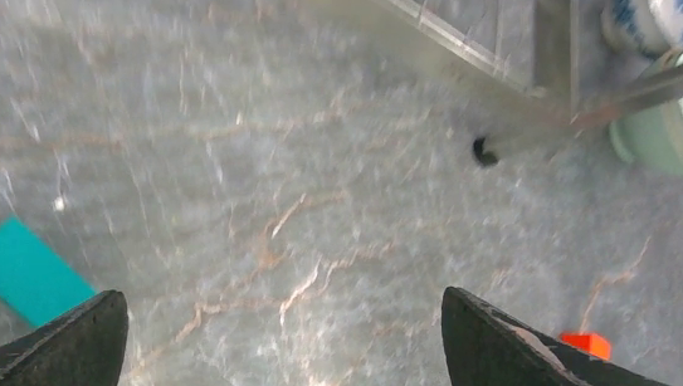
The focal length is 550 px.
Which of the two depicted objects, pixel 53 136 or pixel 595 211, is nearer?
pixel 53 136

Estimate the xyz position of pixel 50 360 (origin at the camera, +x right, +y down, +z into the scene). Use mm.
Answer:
(-54, 31, 94)

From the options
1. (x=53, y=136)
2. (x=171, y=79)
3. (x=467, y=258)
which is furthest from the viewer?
(x=467, y=258)

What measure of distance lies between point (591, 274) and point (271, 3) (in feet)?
1.132

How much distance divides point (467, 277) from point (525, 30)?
0.787 feet

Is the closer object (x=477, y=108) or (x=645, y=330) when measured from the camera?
(x=477, y=108)

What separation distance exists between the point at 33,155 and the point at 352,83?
19.7 cm

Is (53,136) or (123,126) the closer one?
(53,136)

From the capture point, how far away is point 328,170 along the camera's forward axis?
0.326 m

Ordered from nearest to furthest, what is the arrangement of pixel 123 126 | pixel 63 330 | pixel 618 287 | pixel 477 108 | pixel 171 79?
pixel 63 330 → pixel 123 126 → pixel 171 79 → pixel 477 108 → pixel 618 287

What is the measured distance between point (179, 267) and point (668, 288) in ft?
1.646

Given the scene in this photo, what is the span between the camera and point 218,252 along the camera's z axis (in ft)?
0.883

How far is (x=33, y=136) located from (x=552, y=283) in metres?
0.380

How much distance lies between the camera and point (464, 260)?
0.381 m

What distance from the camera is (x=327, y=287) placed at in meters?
0.305

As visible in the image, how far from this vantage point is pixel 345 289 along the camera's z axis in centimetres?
31.3

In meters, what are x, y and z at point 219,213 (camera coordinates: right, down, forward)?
(-0.063, 0.010, 0.275)

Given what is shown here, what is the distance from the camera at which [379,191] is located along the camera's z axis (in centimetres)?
34.7

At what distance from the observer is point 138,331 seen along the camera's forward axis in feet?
0.774

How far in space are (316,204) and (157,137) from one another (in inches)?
3.83

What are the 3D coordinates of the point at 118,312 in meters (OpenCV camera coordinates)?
(-0.058, 0.031, 0.135)

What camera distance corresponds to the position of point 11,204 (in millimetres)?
216

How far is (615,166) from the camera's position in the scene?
1.783 feet
